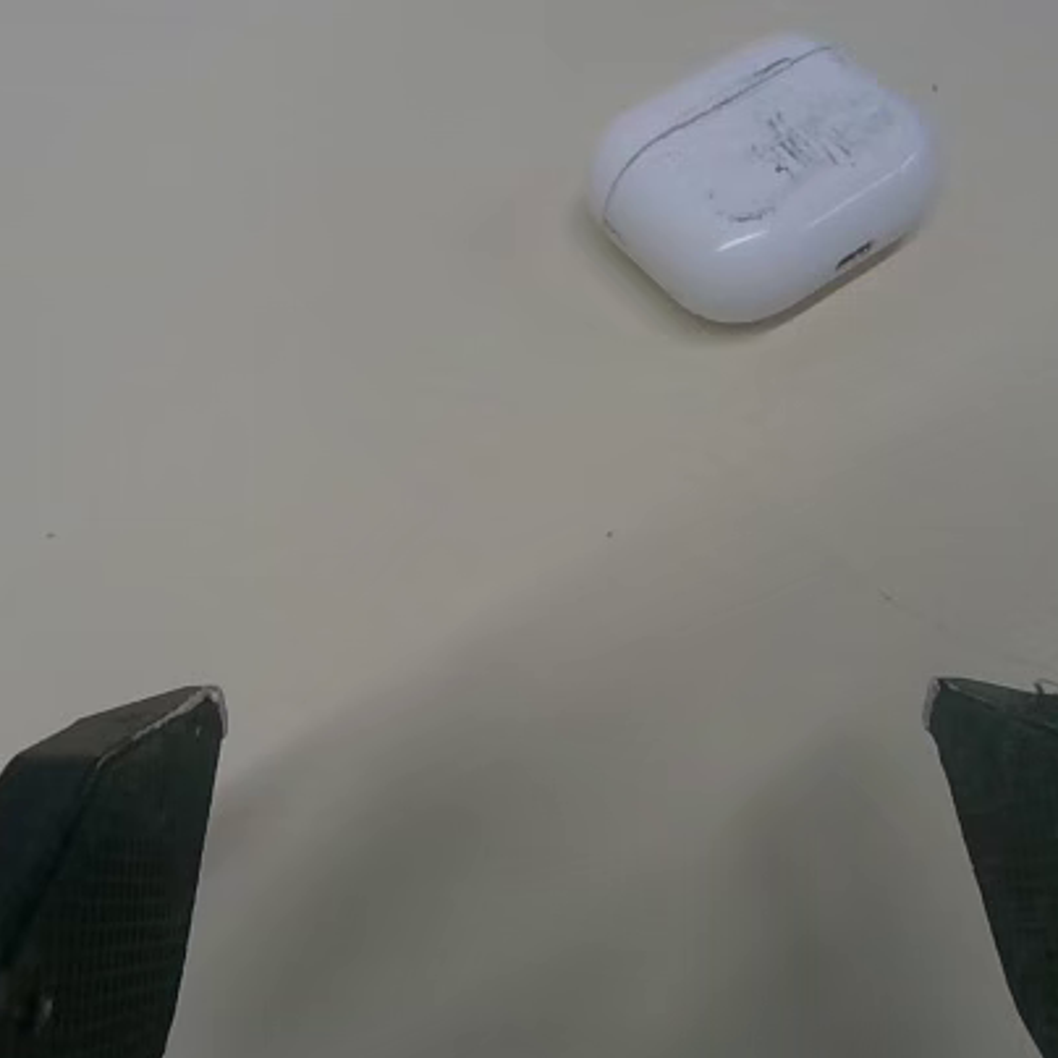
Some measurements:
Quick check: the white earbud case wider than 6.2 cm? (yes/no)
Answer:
No
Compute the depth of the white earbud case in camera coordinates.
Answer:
~14.6 cm
